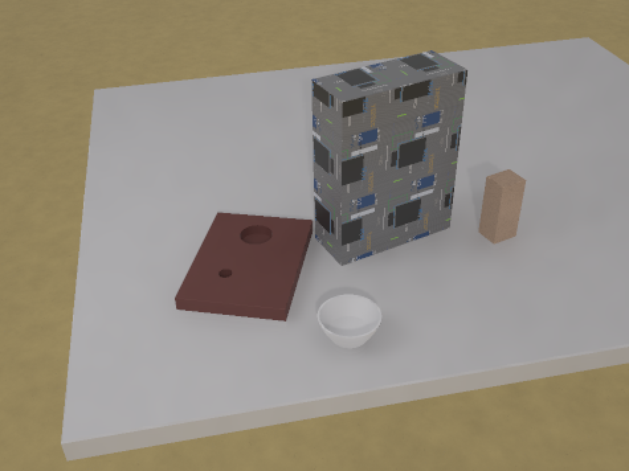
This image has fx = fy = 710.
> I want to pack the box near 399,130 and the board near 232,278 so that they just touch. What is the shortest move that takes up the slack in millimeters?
5
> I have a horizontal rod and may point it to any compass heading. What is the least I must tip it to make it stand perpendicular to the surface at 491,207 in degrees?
0
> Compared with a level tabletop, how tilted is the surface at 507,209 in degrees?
90
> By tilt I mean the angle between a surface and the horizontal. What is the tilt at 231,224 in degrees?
0
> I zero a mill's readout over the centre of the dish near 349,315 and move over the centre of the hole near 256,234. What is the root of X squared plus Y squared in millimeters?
202
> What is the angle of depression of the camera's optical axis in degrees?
36
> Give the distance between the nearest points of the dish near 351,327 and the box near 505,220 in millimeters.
216
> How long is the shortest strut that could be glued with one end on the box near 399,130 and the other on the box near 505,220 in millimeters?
37
